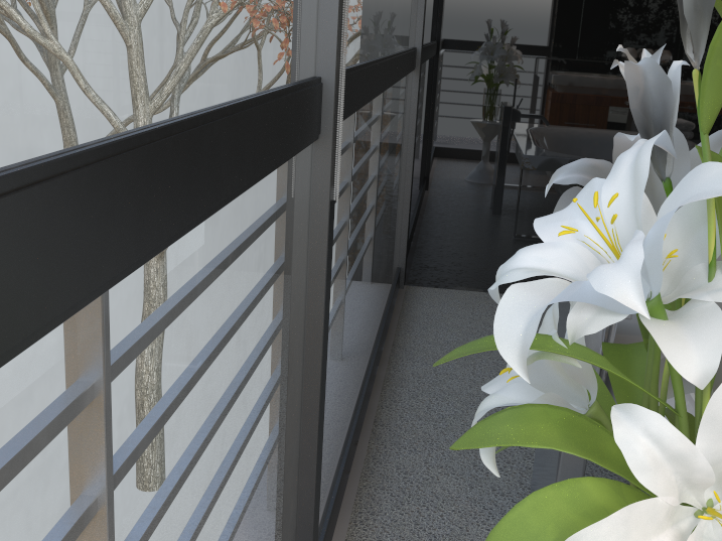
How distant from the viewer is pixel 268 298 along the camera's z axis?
137cm

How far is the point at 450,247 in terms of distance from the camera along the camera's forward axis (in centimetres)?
413

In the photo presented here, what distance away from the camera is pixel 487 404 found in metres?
0.86

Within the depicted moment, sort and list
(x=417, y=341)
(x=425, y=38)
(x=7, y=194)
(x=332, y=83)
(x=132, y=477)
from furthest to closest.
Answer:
(x=425, y=38) > (x=417, y=341) > (x=132, y=477) > (x=332, y=83) > (x=7, y=194)

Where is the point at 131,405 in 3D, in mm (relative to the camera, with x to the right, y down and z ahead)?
(-413, 244, 1618)

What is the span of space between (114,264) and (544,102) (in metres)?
3.55

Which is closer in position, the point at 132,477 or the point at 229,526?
the point at 132,477

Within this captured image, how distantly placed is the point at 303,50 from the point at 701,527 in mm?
1953

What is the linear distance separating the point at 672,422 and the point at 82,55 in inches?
57.2

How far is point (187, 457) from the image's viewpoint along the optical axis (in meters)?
2.77

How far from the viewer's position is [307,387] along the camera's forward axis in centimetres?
149

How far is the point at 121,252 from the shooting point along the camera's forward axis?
1.92 feet

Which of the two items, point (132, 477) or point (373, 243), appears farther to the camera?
point (373, 243)

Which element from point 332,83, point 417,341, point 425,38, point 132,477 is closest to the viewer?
point 332,83

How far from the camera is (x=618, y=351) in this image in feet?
3.02

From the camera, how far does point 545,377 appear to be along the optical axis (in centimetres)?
79

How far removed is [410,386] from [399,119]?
5.74 ft

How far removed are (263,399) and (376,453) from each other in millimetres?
382

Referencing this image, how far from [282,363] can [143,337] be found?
3.52 ft

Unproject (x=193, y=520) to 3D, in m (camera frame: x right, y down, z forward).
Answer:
(-0.47, 0.70, 2.51)

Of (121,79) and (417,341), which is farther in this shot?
(417,341)

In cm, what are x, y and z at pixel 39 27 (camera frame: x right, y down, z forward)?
(-449, -339, 1276)

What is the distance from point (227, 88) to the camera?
152 centimetres
